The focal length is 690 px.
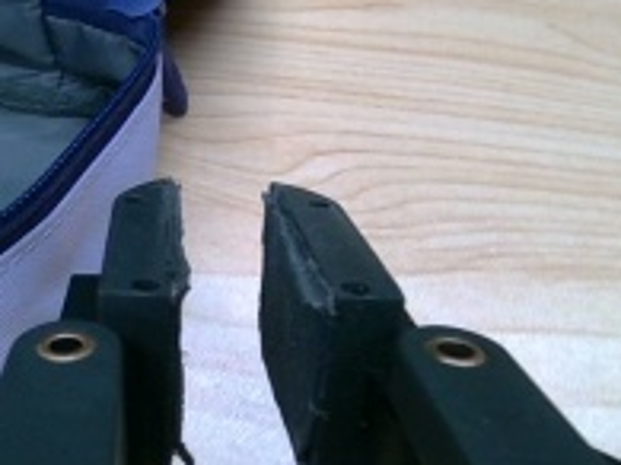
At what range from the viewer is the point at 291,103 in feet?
0.643

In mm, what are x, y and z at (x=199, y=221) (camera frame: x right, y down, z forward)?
(-28, -3, 169)

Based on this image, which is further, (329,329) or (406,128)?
(406,128)

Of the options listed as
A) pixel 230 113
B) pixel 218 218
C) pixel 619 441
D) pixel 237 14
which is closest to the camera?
pixel 619 441

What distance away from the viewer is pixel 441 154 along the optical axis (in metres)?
0.189

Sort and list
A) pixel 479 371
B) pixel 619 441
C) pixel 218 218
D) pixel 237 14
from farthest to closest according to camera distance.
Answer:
pixel 237 14 → pixel 218 218 → pixel 619 441 → pixel 479 371

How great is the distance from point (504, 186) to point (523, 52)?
0.055m

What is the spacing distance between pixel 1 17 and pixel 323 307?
149mm

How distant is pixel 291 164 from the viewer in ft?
0.599

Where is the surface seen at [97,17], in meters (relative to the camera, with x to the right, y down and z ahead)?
(-0.056, -0.057, 0.175)

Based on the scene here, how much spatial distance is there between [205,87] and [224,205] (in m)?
0.044

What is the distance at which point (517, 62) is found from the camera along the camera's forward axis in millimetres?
215

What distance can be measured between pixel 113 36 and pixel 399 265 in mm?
94

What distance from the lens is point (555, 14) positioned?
0.230m

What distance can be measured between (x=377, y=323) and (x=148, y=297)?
0.084ft

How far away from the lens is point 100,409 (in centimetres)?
6.1

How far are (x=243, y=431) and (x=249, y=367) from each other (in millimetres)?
14

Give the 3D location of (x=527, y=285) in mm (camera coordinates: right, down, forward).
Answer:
(47, 12, 168)

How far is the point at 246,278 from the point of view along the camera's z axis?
0.527 feet

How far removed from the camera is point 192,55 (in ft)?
0.672

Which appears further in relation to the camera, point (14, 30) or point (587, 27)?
point (587, 27)

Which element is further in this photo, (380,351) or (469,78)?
(469,78)

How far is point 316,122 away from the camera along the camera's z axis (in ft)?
0.630
